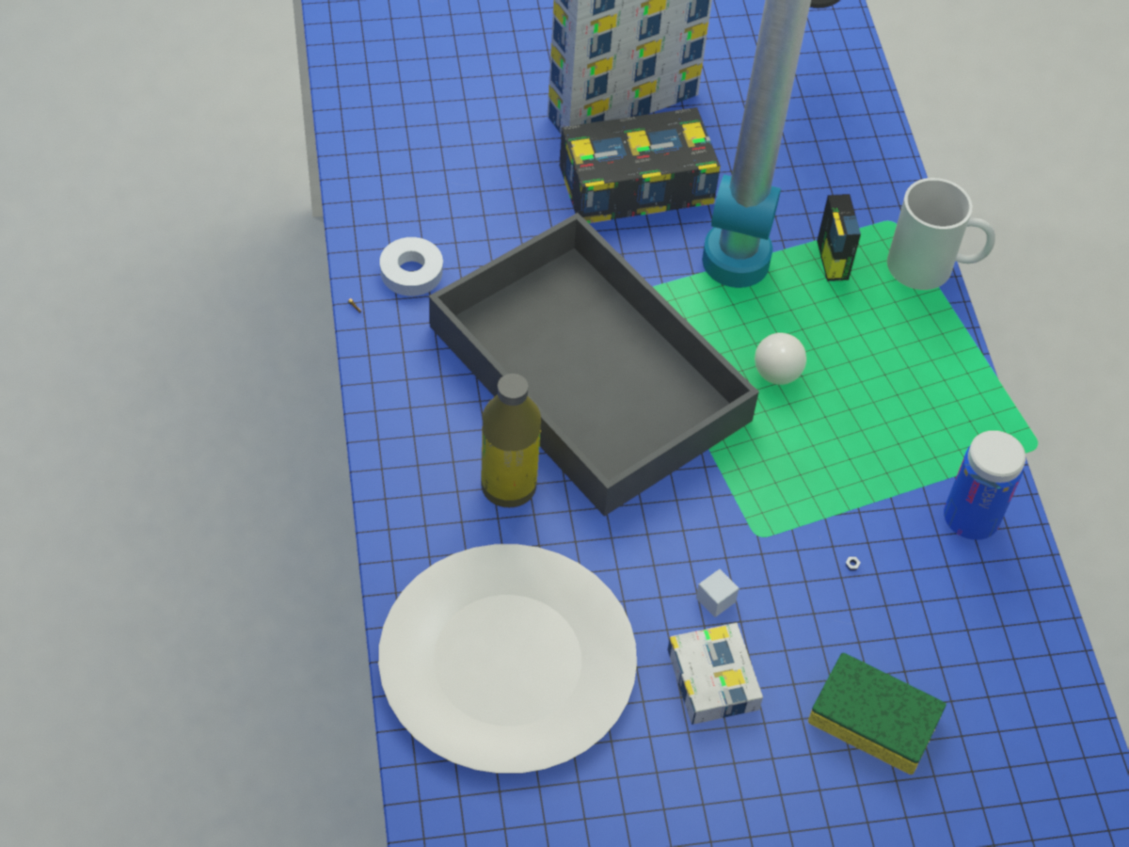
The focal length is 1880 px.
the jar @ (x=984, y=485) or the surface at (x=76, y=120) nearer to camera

The jar @ (x=984, y=485).

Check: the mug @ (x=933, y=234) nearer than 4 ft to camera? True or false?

False.

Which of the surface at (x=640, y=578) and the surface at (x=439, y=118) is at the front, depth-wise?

The surface at (x=640, y=578).

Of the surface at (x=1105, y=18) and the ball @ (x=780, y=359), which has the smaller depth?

The ball @ (x=780, y=359).

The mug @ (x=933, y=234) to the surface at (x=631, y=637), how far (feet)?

1.9 ft.

